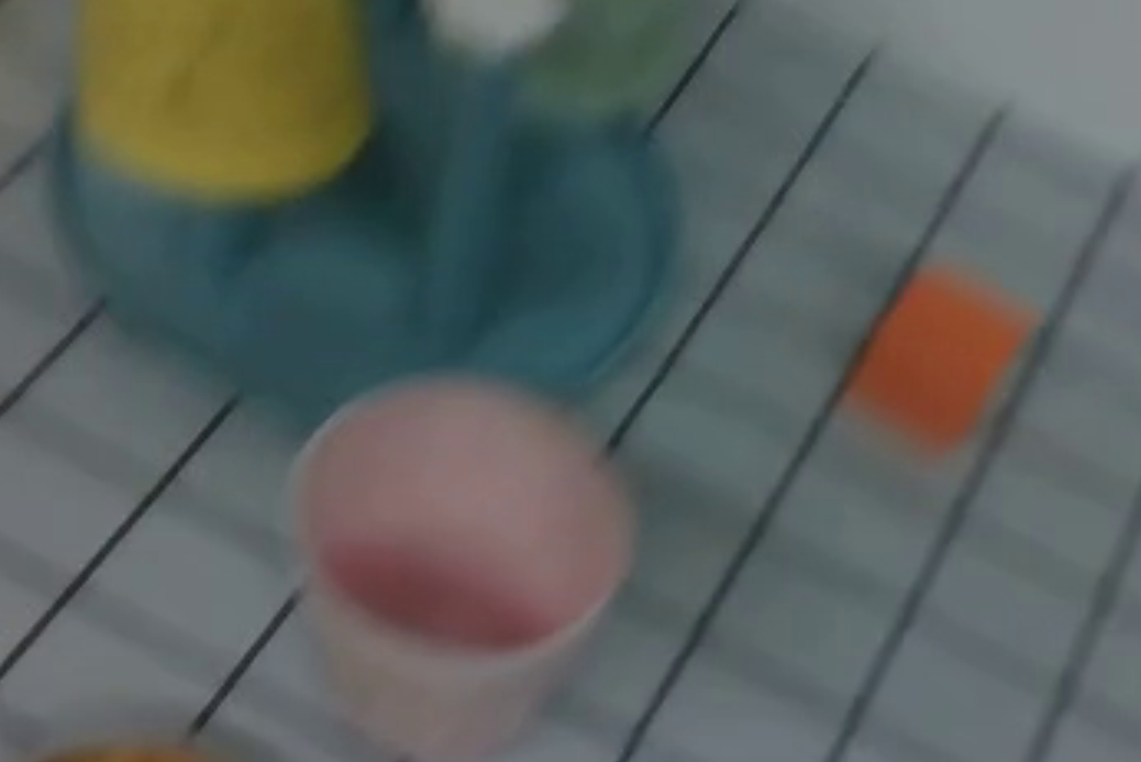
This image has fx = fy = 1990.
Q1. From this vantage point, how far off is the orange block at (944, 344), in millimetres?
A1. Approx. 571 millimetres.

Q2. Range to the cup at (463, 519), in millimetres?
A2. Approx. 507 millimetres.

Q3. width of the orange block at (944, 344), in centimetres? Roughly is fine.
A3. Approx. 4 centimetres.

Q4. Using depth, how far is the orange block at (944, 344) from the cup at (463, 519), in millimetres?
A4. Approx. 154 millimetres.

